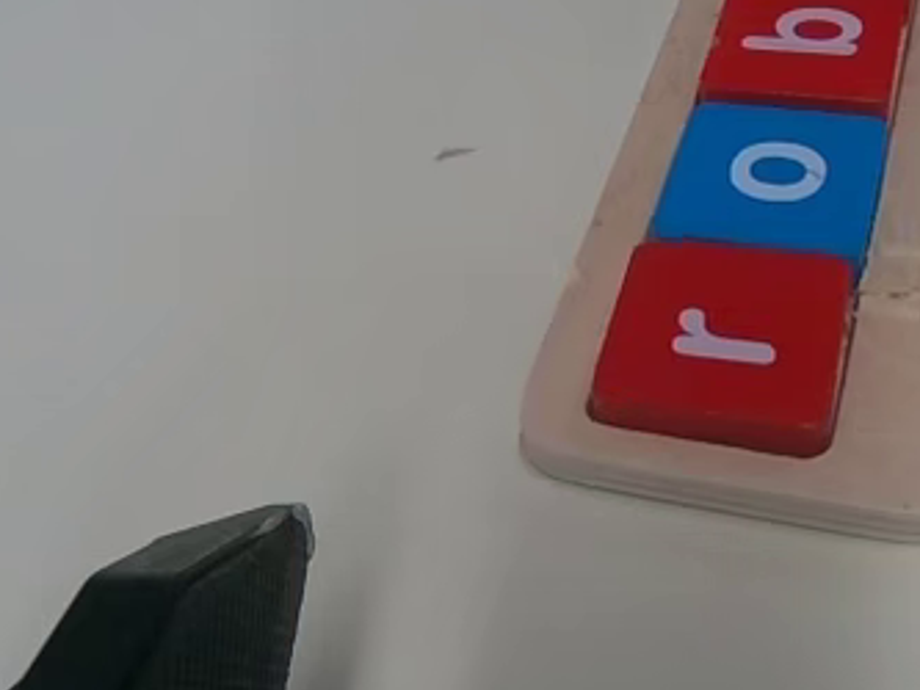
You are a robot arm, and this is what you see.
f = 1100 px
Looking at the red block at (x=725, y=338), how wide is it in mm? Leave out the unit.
30
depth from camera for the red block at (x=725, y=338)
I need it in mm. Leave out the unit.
141
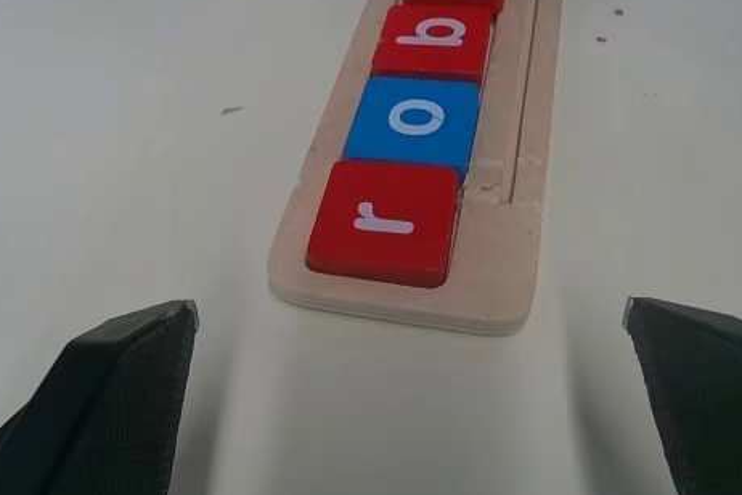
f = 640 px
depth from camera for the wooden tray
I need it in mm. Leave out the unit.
133
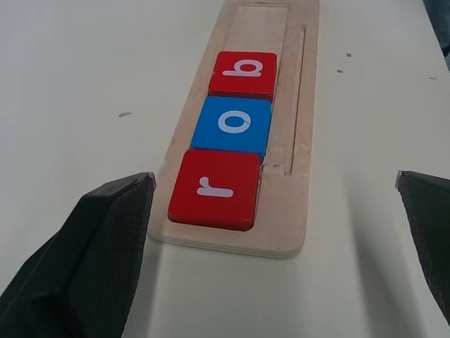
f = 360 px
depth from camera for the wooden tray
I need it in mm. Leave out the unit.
210
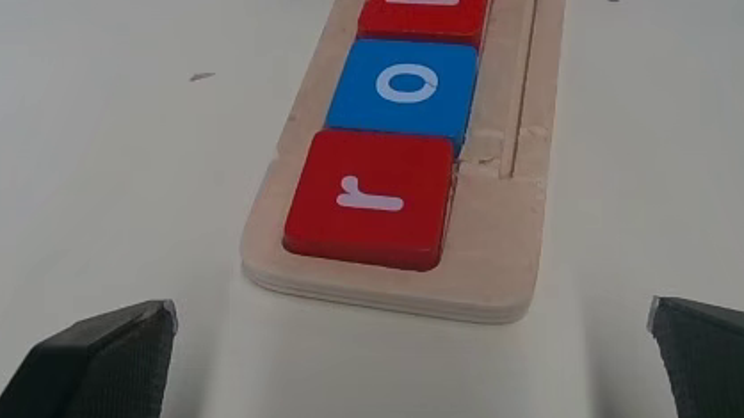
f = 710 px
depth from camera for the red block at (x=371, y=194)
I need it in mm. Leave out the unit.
140
